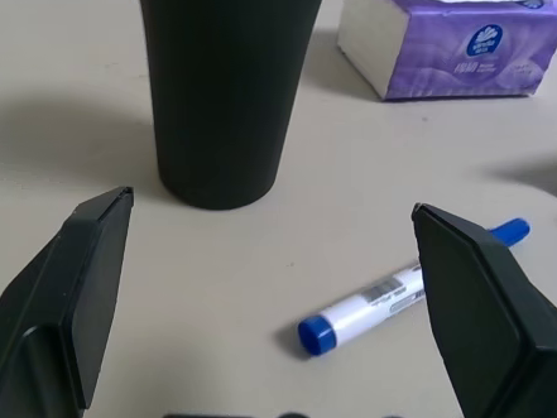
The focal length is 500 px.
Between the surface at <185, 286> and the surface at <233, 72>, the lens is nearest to the surface at <233, 72>.
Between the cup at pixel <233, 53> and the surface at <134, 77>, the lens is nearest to the cup at pixel <233, 53>.
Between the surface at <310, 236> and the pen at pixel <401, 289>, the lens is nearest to the pen at pixel <401, 289>.
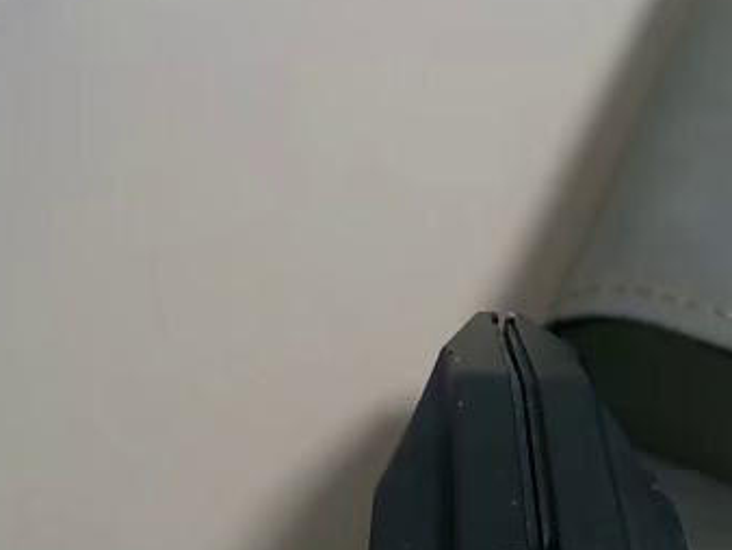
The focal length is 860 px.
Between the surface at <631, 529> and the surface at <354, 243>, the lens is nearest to the surface at <631, 529>.
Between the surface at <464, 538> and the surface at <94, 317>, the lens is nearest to the surface at <464, 538>.
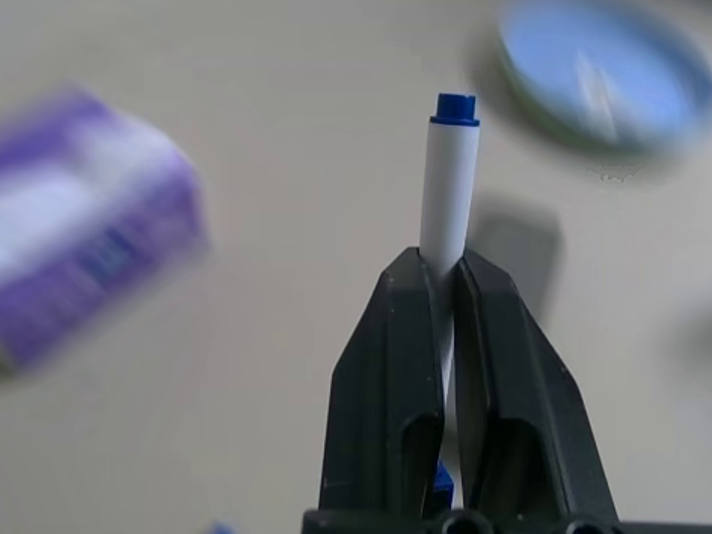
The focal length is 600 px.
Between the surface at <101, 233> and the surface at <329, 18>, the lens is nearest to the surface at <101, 233>.
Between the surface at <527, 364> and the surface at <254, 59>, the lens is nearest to the surface at <527, 364>.
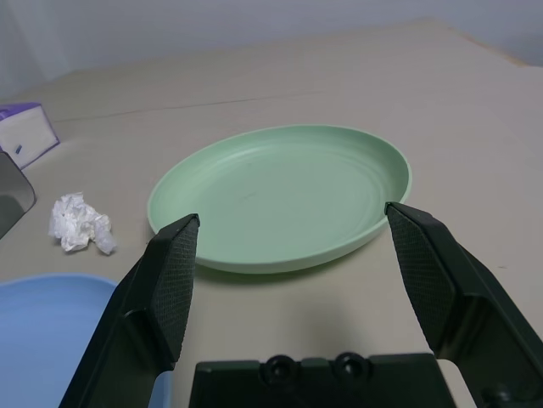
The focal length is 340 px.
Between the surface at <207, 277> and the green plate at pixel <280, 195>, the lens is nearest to the surface at <207, 277>.
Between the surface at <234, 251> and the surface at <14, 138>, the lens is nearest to the surface at <234, 251>.
